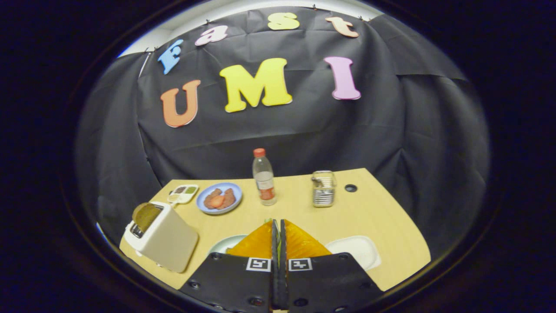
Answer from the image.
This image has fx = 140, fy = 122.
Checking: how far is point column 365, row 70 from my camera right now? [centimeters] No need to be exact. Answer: 53 centimetres
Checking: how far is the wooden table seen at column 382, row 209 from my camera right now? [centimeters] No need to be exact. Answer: 37 centimetres
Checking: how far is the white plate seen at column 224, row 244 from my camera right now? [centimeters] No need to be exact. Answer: 30 centimetres
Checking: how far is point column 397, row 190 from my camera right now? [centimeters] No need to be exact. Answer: 72 centimetres
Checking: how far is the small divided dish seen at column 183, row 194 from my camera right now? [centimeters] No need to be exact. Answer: 54 centimetres
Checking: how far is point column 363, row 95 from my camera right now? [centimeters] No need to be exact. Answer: 61 centimetres
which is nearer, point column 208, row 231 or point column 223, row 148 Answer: point column 208, row 231
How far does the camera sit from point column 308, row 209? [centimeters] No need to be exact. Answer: 45 centimetres
